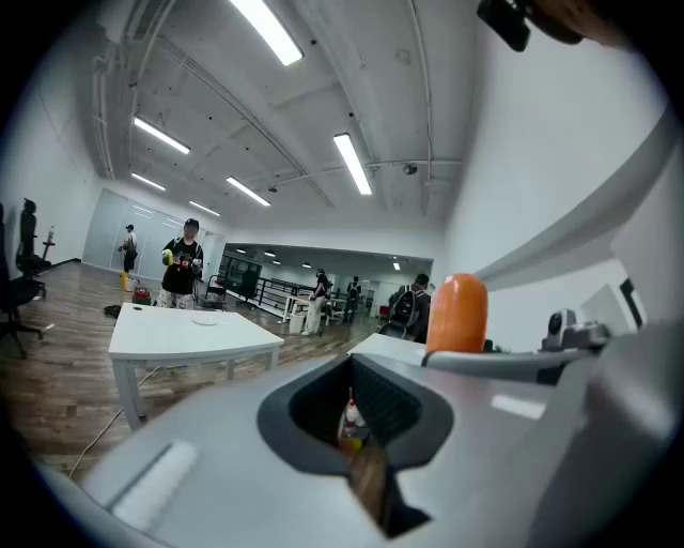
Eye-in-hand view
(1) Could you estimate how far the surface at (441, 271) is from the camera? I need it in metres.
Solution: Around 2.845 metres.
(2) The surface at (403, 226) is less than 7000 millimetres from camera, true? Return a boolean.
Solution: true
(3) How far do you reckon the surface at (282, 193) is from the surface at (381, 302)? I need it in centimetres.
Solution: My estimate is 423.5 centimetres.
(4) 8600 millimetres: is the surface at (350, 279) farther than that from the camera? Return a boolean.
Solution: false
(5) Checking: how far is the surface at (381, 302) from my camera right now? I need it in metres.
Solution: The camera is 4.940 metres from the surface at (381, 302).
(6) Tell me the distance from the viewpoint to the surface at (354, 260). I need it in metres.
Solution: That's 5.083 metres.
